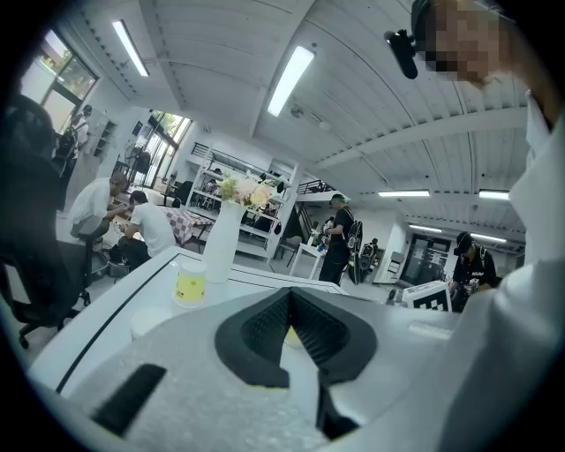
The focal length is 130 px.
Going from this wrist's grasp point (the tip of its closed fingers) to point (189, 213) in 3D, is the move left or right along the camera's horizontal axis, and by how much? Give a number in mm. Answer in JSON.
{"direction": "left", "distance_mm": 1463}

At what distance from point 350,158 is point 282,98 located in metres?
1.801

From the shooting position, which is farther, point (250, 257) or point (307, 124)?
point (250, 257)

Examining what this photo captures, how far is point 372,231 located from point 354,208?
48.09 inches

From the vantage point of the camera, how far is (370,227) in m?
4.445

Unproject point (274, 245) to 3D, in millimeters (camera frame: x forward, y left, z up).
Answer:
(3270, 308, -578)

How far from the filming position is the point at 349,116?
1.663 meters

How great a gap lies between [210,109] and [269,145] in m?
1.704

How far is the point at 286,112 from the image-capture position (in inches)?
79.97

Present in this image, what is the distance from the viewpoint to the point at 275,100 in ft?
4.716

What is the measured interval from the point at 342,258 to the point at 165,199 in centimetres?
353.4

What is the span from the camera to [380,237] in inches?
160.73

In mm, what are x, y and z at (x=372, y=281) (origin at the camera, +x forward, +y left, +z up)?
(3851, -2890, -1984)

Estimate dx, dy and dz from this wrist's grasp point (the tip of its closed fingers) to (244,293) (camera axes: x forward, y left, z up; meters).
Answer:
(0.238, 0.130, -0.151)

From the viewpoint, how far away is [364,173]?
3.066 meters

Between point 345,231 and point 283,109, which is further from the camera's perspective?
point 283,109

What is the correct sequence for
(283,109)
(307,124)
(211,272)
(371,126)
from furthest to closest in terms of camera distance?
(307,124) → (283,109) → (371,126) → (211,272)

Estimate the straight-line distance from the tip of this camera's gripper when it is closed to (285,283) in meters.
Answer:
0.444

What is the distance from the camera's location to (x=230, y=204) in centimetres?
33.4

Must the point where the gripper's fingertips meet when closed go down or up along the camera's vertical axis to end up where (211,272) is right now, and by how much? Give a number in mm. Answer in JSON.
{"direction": "down", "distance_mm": 86}

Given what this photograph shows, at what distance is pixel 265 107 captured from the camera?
2.012m

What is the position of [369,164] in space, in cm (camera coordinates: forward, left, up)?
(261.7, -186.2, 132.1)

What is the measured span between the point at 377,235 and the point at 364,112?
13.075 feet

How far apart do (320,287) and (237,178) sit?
1.847 ft

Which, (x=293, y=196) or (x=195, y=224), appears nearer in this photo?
(x=195, y=224)

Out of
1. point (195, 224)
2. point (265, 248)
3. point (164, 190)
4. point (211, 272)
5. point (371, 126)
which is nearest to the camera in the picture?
point (211, 272)

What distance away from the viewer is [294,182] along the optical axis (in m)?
3.427
